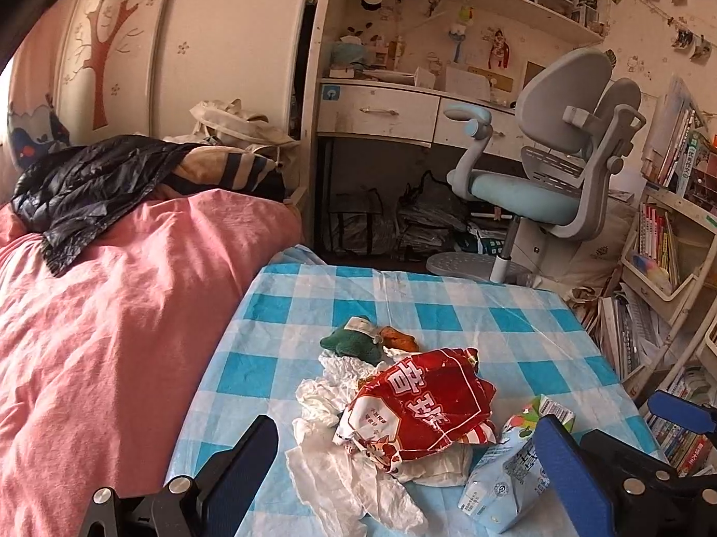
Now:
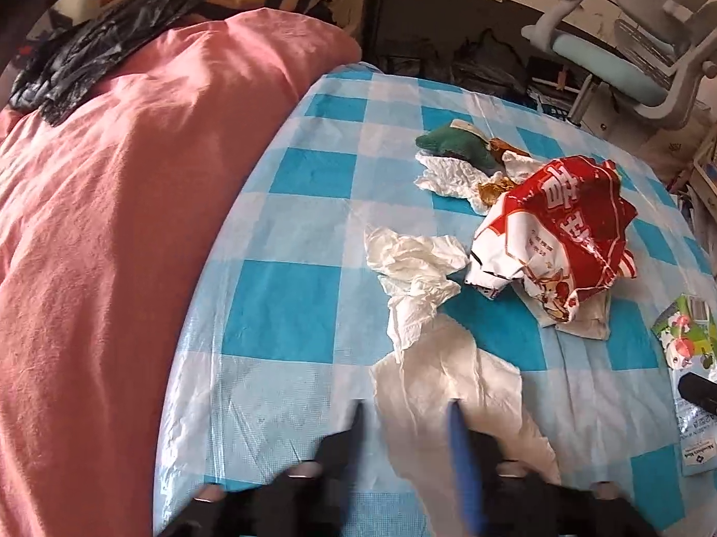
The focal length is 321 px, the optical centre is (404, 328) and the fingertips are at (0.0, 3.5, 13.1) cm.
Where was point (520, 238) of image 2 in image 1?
[357, 413]
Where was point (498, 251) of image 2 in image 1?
[345, 421]
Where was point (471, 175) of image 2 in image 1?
[359, 369]
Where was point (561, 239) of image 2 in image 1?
[400, 414]
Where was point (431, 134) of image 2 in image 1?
[331, 335]
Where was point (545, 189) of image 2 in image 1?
[390, 380]
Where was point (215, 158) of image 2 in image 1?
[180, 357]
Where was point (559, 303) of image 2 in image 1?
[386, 458]
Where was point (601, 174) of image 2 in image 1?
[449, 363]
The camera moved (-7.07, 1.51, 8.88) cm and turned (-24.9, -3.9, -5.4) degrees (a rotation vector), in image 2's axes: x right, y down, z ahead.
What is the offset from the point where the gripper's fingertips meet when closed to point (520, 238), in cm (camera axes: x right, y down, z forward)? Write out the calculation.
Match in image 1: (357, 413)
Lens distortion: too large to triangulate
Depth by eye ≈ 14.3 cm
Right of the camera ≈ 5.6 cm
Down from the camera ≈ -4.4 cm
From the fingertips = (right, down, depth) − fingertips = (5.6, -4.4, 14.3) − (0.0, 3.5, 13.1) = (5.6, -7.9, 1.2) cm
Between the fingers? no
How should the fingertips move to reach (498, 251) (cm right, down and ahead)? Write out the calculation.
Match in image 1: (345, 421)
Lens distortion: too large to triangulate
Depth by eye ≈ 14.7 cm
Right of the camera ≈ 4.6 cm
Down from the camera ≈ -3.7 cm
From the fingertips = (right, down, depth) − fingertips = (4.6, -3.7, 14.7) − (0.0, 3.5, 13.1) = (4.6, -7.2, 1.6) cm
Between the fingers? no
